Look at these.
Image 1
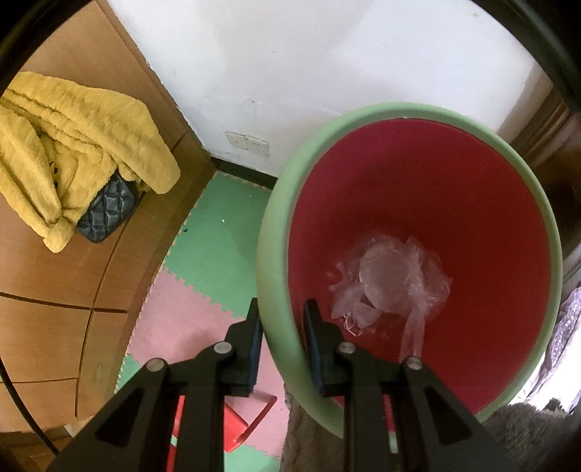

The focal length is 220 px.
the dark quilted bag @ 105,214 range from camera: 48 centimeters
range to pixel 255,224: 98 centimeters
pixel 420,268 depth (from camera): 22 centimeters
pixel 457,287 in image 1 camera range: 19 centimeters
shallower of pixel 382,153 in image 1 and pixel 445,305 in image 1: pixel 382,153 in image 1
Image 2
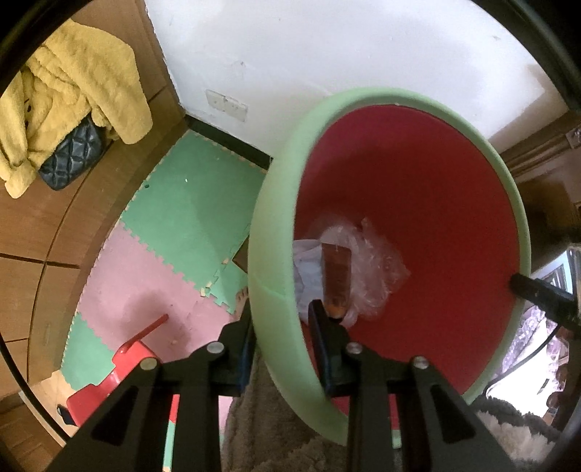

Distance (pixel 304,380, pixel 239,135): 86 centimeters
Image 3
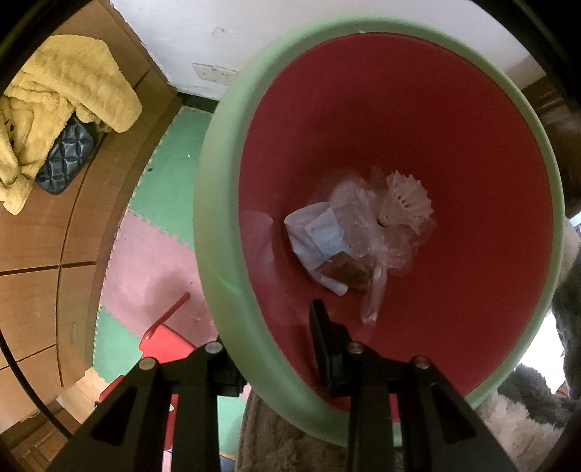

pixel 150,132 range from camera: 74 centimeters
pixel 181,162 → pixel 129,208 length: 33 centimeters
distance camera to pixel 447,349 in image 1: 17 centimeters
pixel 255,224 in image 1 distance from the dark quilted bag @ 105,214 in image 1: 63 centimeters
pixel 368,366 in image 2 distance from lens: 6 centimeters
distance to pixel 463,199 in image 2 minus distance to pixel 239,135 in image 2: -62 centimeters
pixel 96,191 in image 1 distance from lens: 40 centimeters
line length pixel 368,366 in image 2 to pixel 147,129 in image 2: 73 centimeters
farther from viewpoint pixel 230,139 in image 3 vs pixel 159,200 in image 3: pixel 159,200 in image 3
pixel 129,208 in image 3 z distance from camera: 84 centimeters
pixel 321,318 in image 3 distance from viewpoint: 10 centimeters
